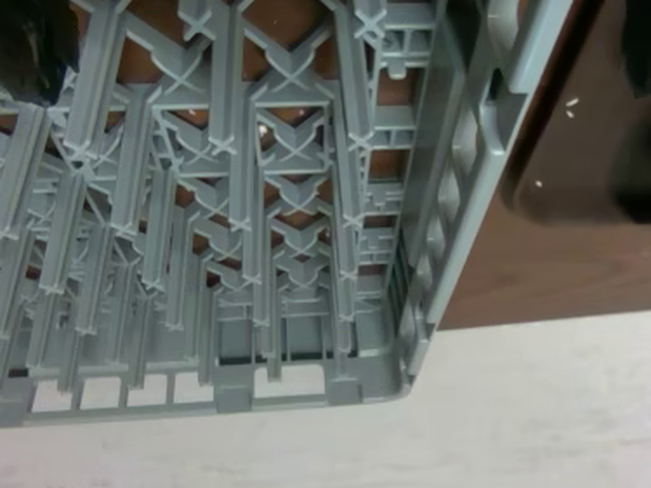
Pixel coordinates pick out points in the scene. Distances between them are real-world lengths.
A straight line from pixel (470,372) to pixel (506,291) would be 10.0 centimetres long.
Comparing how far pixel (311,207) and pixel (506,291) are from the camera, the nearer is pixel (311,207).
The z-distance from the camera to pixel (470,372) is 57.7 centimetres.
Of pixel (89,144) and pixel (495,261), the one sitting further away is pixel (495,261).
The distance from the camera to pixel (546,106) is 33.8 centimetres.
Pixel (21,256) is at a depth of 38.1 centimetres.
